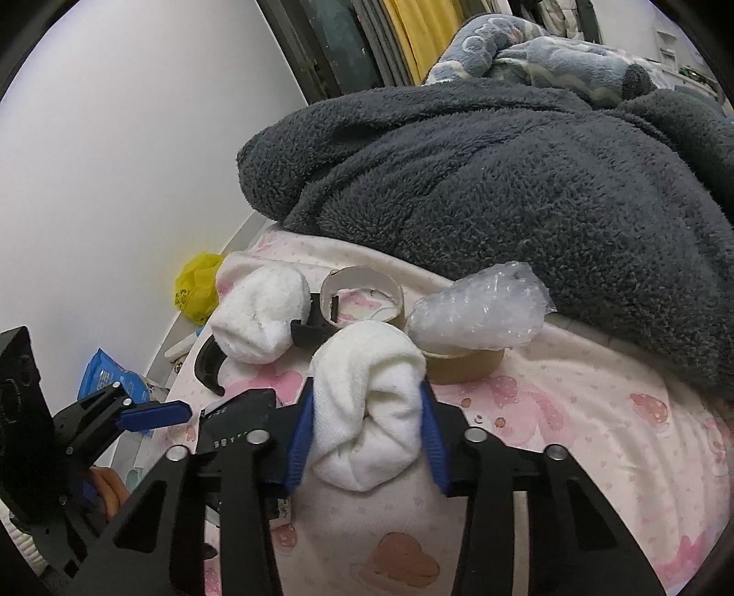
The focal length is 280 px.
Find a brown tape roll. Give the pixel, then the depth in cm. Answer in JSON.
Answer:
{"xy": [464, 366], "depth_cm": 12.5}

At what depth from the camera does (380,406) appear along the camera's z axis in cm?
10.1

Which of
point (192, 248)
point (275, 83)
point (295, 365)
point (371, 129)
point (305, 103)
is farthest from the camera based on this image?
point (305, 103)

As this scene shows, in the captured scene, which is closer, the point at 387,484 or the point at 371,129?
the point at 387,484

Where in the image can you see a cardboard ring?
(362, 293)

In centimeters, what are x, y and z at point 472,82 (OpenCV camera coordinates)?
(12.8, -27.5, 24.1)

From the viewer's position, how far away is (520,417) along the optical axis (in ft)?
0.360

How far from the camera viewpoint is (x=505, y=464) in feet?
0.199

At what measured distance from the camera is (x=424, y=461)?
0.110 m

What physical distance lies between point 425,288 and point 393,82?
1.854 metres

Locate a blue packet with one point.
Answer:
(106, 375)

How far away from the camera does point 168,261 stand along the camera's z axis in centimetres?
96.8

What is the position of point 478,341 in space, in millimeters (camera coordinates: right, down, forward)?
(43, 12, 103)

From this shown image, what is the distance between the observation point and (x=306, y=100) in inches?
71.21

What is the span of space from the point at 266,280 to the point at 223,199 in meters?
1.383

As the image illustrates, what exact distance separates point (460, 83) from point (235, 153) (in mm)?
1446

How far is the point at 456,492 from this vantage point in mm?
63

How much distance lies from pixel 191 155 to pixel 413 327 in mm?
1432

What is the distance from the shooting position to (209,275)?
3.239 ft

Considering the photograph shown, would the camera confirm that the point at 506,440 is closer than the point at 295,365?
Yes
